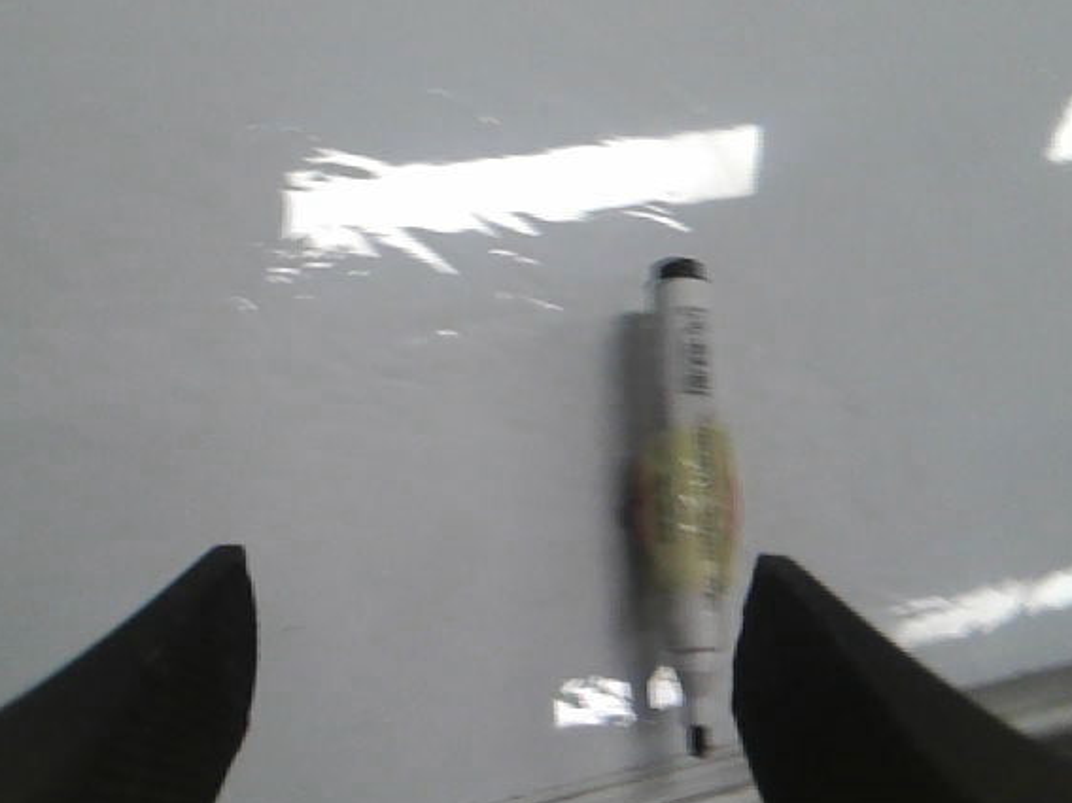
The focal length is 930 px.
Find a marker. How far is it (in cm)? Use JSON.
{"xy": [689, 539], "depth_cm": 24.2}
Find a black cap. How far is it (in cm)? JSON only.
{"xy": [677, 267], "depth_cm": 26.5}
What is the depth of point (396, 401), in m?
0.26
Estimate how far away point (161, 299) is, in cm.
25.3
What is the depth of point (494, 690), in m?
0.24
